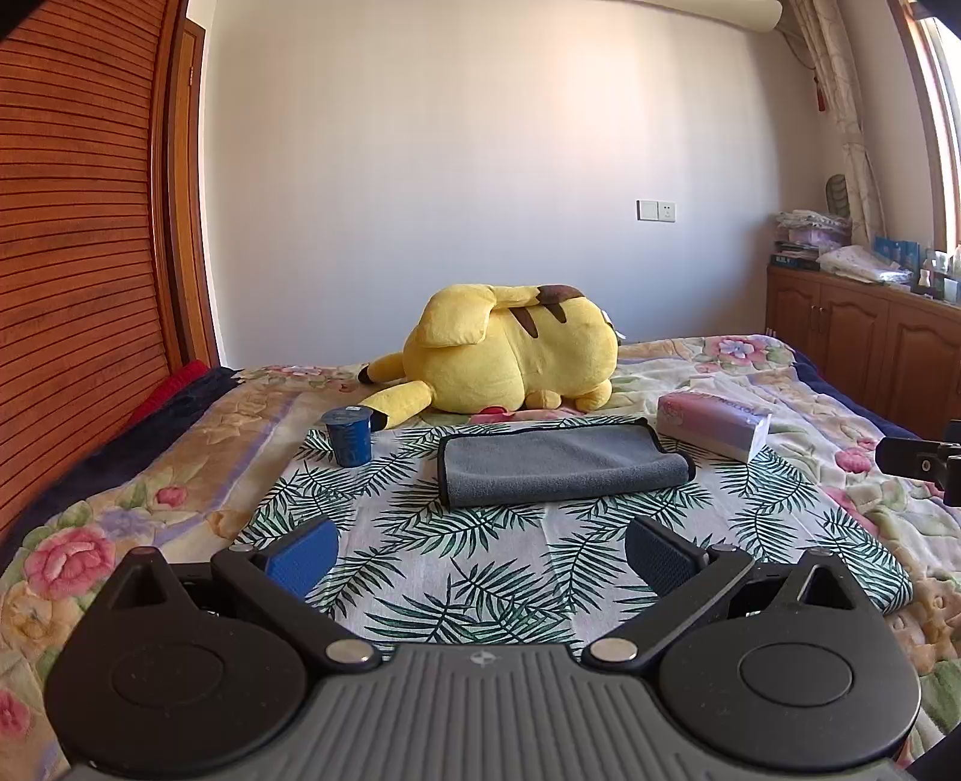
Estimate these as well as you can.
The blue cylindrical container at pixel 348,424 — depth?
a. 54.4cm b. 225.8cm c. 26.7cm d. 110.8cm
a.
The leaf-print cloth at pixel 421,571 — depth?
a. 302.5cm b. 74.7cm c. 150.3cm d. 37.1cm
d.
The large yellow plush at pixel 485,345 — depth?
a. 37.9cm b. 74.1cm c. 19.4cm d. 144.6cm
b.
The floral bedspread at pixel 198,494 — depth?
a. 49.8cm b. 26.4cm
a.
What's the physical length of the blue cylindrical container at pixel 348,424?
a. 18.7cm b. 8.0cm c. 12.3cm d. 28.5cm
b.
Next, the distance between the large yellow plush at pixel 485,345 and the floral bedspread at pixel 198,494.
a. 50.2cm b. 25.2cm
a.
